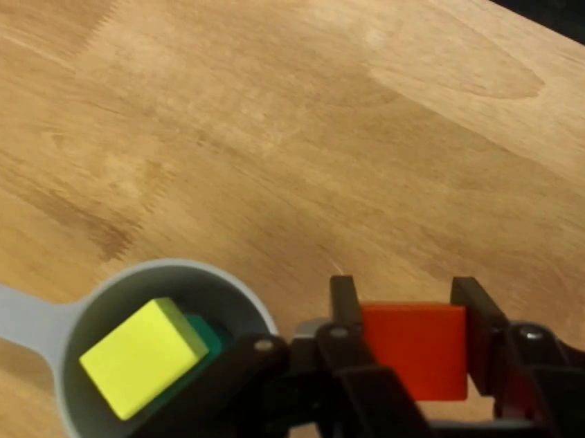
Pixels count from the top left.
how long the yellow cube at column 142, row 360 in real life
Reply in plain English.
=> Probably 4.1 centimetres.
would the yellow cube at column 142, row 360 be more than 4 centimetres across
=> no
Let me check the distance from the yellow cube at column 142, row 360 to the jug at column 165, row 266. Reply in plain English.
=> I get 3.6 centimetres.
Which lies at the greater depth: the red cube at column 419, row 353 or the jug? Reply in plain English.
=> Probably the jug.
